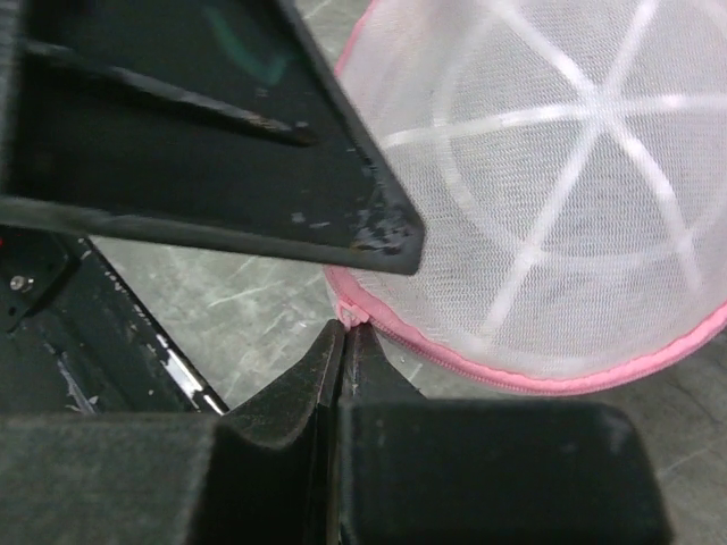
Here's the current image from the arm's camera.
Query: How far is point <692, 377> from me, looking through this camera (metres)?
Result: about 0.216 metres
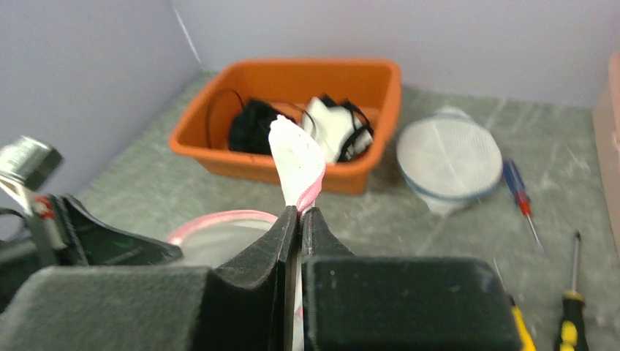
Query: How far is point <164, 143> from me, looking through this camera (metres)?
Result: about 0.735 metres
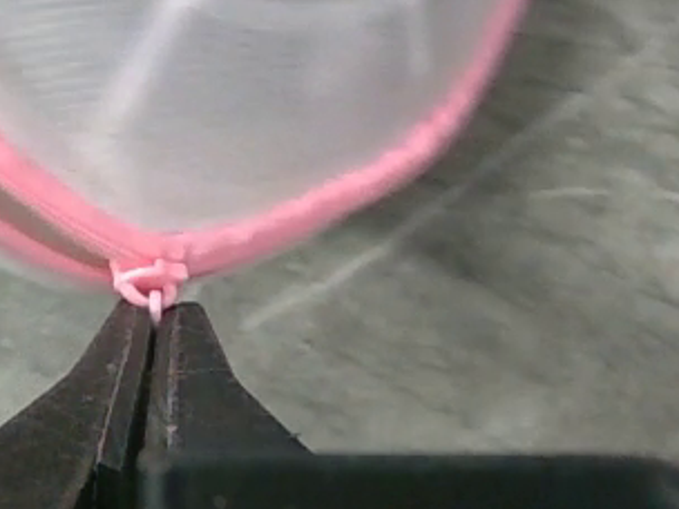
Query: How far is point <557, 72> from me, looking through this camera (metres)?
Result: about 0.245 metres
